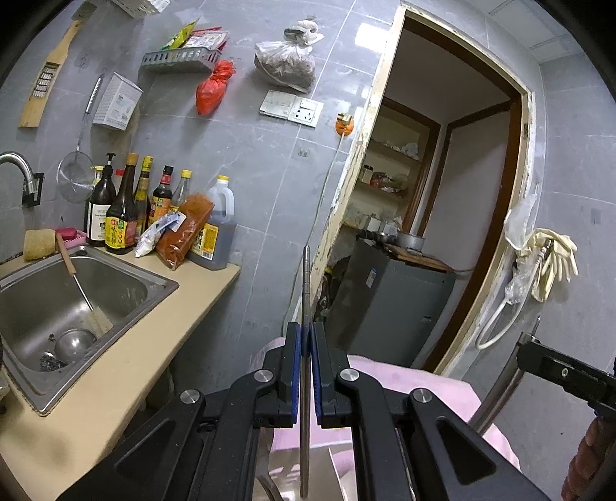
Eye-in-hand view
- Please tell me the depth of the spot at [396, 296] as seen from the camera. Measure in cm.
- The depth is 113.3cm.
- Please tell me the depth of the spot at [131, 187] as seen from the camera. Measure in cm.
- The depth is 46.9cm.
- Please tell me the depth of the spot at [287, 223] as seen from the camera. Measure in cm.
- The depth is 67.8cm.
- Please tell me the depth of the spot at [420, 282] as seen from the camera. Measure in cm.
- The depth is 112.3cm.
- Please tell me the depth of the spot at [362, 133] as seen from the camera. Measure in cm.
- The depth is 60.3cm.
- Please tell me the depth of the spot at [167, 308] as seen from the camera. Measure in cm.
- The depth is 39.1cm.
